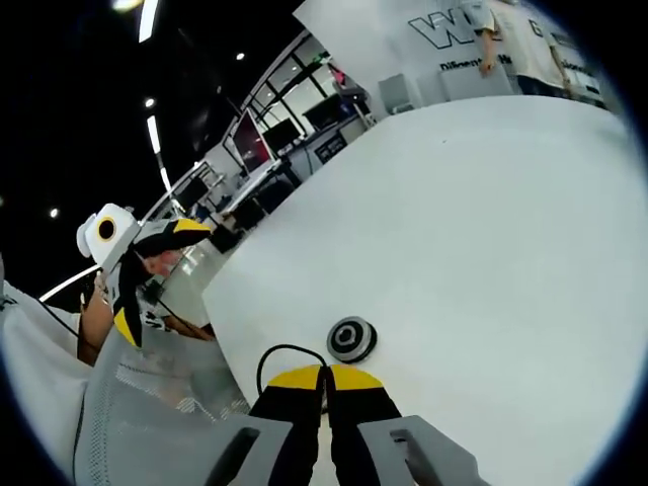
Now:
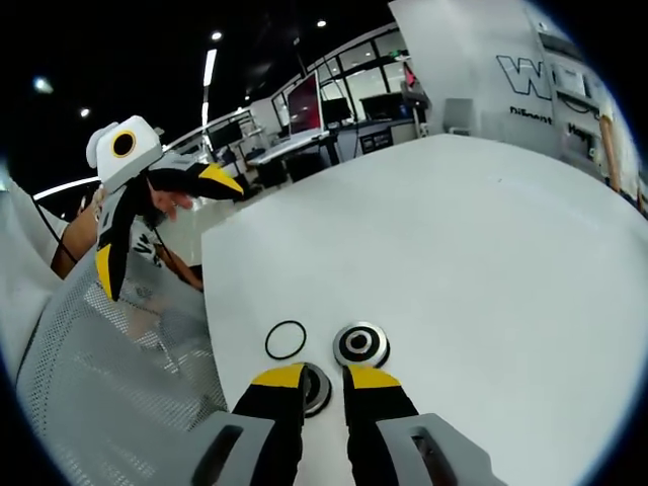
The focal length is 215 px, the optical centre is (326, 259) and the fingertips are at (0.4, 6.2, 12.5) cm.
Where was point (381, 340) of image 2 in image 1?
[364, 329]
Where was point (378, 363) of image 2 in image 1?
[367, 348]
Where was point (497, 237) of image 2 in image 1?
[456, 194]
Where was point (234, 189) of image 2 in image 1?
[205, 230]
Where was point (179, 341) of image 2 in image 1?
[213, 395]
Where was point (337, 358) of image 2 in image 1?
[331, 354]
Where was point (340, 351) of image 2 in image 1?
[332, 347]
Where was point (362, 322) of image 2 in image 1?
[347, 318]
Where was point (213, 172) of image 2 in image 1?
[184, 223]
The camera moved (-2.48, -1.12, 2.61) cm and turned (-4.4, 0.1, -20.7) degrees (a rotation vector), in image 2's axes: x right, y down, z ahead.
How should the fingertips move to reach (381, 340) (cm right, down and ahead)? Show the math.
Match in image 1: (364, 329)
Lens distortion: too large to triangulate
Estimated depth ~ 14.8 cm
Right of the camera ~ 4.1 cm
Down from the camera ~ 6.1 cm
Offset = (right, down, depth) - fingertips = (4.1, 6.1, 14.8) - (0.4, 6.2, 12.5) = (3.7, -0.1, 2.3) cm
Between the fingers? no
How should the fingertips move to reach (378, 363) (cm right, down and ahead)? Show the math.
Match in image 1: (367, 348)
Lens distortion: too large to triangulate
Estimated depth ~ 14.0 cm
Right of the camera ~ 3.8 cm
Down from the camera ~ 7.7 cm
Offset = (right, down, depth) - fingertips = (3.8, 7.7, 14.0) - (0.4, 6.2, 12.5) = (3.4, 1.5, 1.5) cm
Between the fingers? maybe
